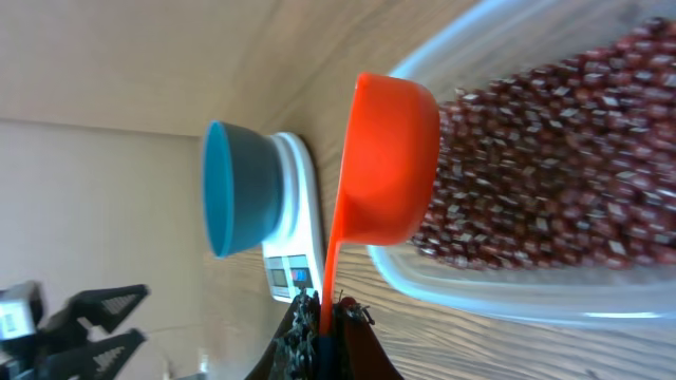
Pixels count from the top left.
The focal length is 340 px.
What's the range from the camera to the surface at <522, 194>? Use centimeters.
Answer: 15.8 centimeters
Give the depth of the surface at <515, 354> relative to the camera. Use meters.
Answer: 0.198 meters
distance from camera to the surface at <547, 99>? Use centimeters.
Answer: 15.6 centimeters
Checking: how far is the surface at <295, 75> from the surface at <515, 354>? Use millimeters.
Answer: 397 millimeters
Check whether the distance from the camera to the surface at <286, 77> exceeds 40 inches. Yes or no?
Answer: no
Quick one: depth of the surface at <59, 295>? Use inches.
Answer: 34.4 inches
